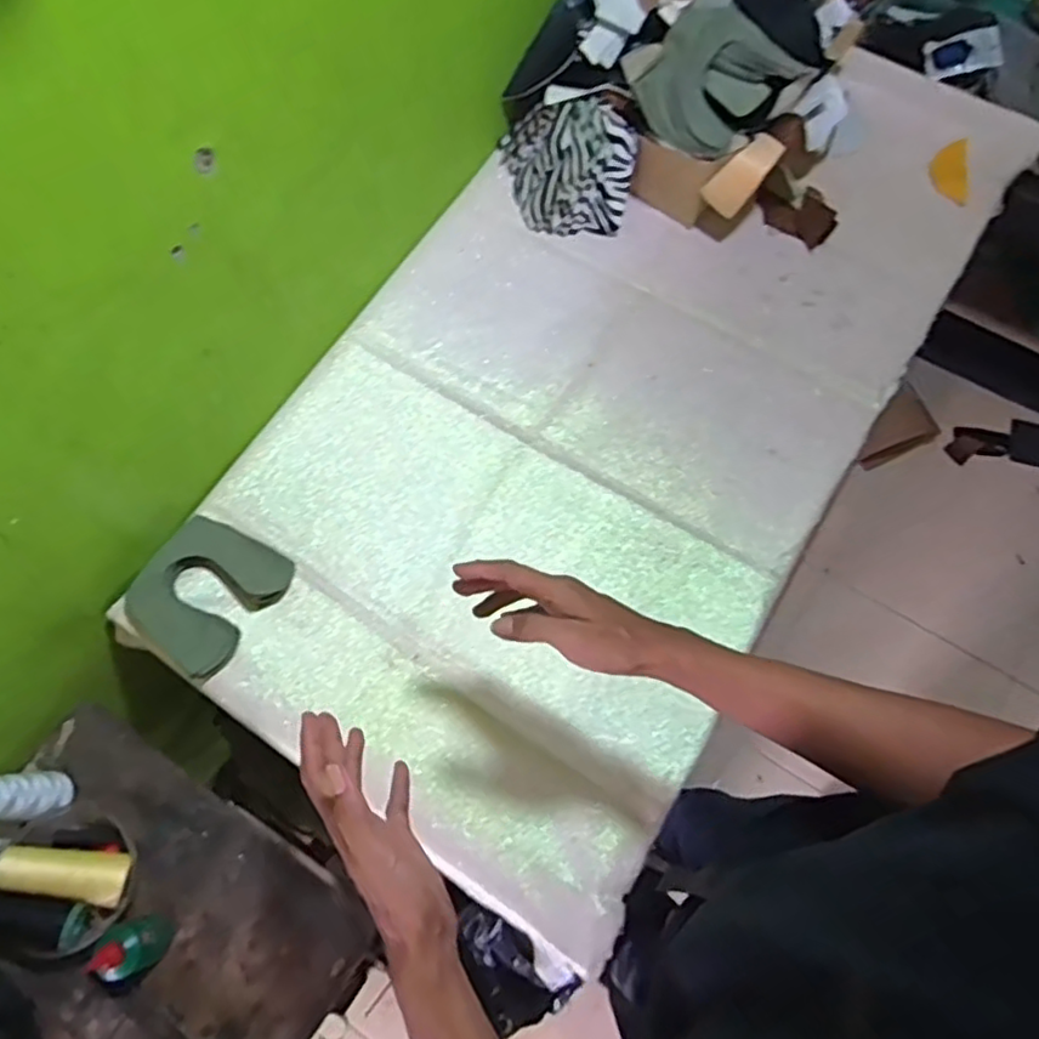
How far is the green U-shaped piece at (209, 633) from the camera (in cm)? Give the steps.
Edge pixels: (254, 538), (156, 654)
True size ≈ 16.4 cm
Size in the image = √((254 − 156)² + (654 − 538)²) = 152 px
Focal length ≈ 740 px
Distance = focal length × true size / size in the image = 740 × 16.4 / 152 = 79.8 cm
